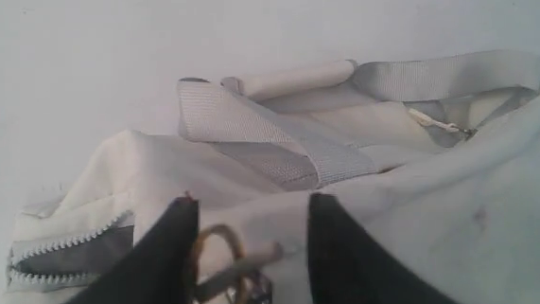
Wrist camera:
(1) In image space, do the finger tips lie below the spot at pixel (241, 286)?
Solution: No.
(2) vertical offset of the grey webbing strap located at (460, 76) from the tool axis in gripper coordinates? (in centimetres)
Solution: It's 5.6 centimeters down in the gripper's frame.
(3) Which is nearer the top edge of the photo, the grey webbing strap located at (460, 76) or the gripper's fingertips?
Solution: The grey webbing strap located at (460, 76) is nearer the top of the photo than the gripper's fingertips.
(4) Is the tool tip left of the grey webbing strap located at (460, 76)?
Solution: Yes.
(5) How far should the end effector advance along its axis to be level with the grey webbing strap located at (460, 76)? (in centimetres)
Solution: 30.2 centimeters from the fingertips.
